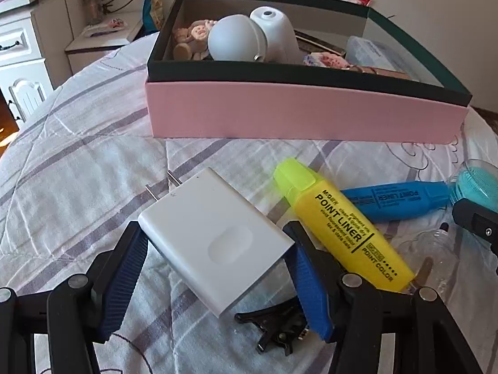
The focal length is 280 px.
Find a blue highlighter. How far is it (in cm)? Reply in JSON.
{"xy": [398, 201], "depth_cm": 14.5}
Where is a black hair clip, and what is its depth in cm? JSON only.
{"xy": [277, 327], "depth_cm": 10.0}
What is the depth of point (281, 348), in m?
0.10
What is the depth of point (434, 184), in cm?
15.0
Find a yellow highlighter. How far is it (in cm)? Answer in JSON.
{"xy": [344, 223], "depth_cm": 12.2}
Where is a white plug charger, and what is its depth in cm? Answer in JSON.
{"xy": [214, 241], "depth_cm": 9.6}
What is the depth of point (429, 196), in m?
0.14
